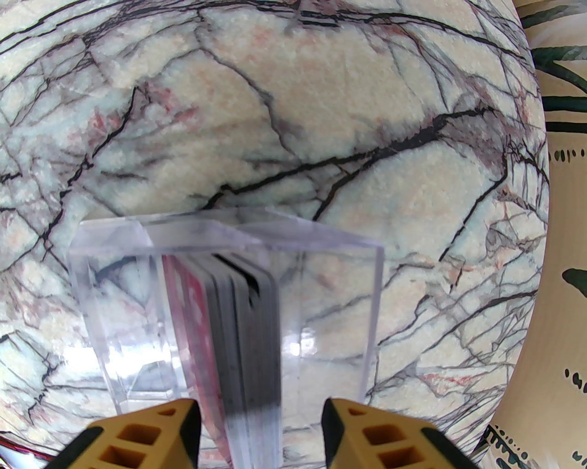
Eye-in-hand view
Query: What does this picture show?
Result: A gripper is held over a clear plastic box with a few thin, card-like items standing in it, on a marbled surface.
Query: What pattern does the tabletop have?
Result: Marble with dark veins
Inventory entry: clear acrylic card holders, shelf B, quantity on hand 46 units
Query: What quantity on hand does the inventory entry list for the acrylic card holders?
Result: The entry lists 46 units on hand.
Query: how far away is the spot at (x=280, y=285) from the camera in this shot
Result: approx. 5.9 inches
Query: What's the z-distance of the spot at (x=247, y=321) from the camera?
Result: approx. 3.1 inches
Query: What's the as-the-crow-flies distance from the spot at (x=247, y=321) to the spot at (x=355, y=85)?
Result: approx. 4.8 inches
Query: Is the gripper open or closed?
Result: It is open
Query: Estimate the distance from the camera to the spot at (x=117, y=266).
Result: approx. 5.4 inches
